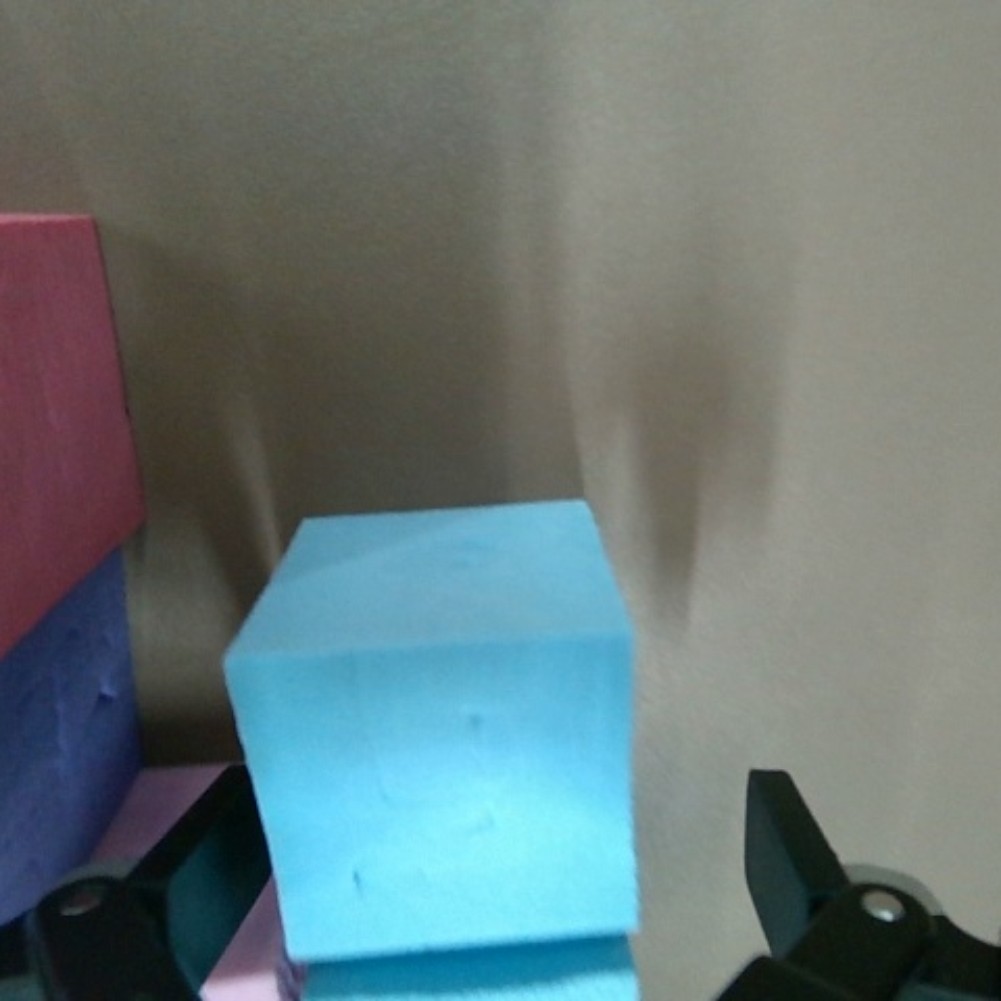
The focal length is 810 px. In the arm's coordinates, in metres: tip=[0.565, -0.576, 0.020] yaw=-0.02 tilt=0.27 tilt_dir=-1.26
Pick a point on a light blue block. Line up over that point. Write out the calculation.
Light blue block: pixel (559, 970)
Where the gripper would land: (508, 814)
Offset right in the image ≈ 0.007 m
Offset up in the image ≈ -0.004 m
Image right, in the arm's axes = (cos(yaw), sin(yaw)) = (cos(-0.02), sin(-0.02)) = (1.000, -0.020)
Image up, in the arm's axes = (-sin(yaw), cos(yaw)) = (0.020, 1.000)
Move = offset right * image right + offset up * image up = 0.007 * (1.000, -0.020) + (-0.004) * (0.020, 1.000) = (0.007, -0.004) m
New position = tip + move = (0.565, -0.576) + (0.007, -0.004) = (0.572, -0.580) m
Distance to move = sqrt(0.007^2 + (-0.004)^2) = 0.008 m
Lined up before the move (within 0.02 m)? 0.008 < 0.02, so yes
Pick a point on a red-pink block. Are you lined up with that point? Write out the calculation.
Red-pink block: pixel (13, 480)
Where the gripper would land: (508, 814)
Offset right in the image ≈ -0.073 m
Offset up in the image ≈ 0.079 m
Image right, in the arm's axes = (cos(yaw), sin(yaw)) = (cos(-0.02), sin(-0.02)) = (1.000, -0.020)
Image up, in the arm's axes = (-sin(yaw), cos(yaw)) = (0.020, 1.000)
Move = offset right * image right + offset up * image up = -0.073 * (1.000, -0.020) + 0.079 * (0.020, 1.000) = (-0.071, 0.080) m
New position = tip + move = (0.565, -0.576) + (-0.071, 0.080) = (0.494, -0.496) m
Distance to move = sqrt((-0.071)^2 + 0.080^2) = 0.107 m
Lined up (within 0.02 m)? 0.107 >= 0.02, so no
